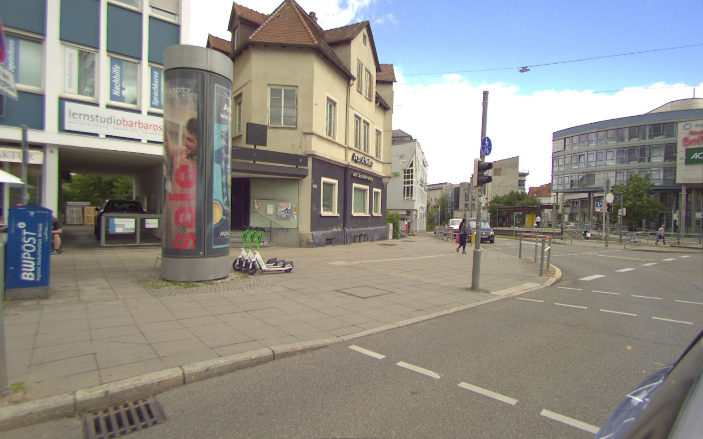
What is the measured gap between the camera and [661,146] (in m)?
55.5

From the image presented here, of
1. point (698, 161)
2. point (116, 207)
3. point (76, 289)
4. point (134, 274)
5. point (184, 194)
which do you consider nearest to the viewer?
point (76, 289)

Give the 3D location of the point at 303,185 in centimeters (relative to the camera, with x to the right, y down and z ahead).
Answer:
(-197, -129, 1644)

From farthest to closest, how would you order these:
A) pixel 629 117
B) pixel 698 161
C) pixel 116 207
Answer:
1. pixel 629 117
2. pixel 698 161
3. pixel 116 207

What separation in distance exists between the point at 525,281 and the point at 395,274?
314 cm

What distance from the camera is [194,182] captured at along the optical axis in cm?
763

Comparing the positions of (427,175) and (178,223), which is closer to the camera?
(178,223)

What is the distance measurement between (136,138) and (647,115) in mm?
70618

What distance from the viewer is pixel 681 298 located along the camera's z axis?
23.6ft

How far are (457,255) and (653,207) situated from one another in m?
51.6

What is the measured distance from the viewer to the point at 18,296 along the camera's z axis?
5.54 m

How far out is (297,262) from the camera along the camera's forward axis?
11591 millimetres

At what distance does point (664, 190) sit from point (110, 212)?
72991 millimetres

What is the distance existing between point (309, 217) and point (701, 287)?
12.9m

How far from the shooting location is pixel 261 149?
14424 millimetres

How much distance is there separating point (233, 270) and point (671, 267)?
1394cm

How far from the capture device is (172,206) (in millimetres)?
7632

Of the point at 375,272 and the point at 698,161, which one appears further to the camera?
the point at 698,161

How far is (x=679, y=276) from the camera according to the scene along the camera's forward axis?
10306mm

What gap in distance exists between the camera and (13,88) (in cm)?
311

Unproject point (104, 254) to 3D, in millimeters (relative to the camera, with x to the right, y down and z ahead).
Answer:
(-7269, 1122, 10894)

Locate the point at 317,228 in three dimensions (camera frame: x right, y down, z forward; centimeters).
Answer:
(-137, 57, 1704)

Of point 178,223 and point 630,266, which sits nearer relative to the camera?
point 178,223
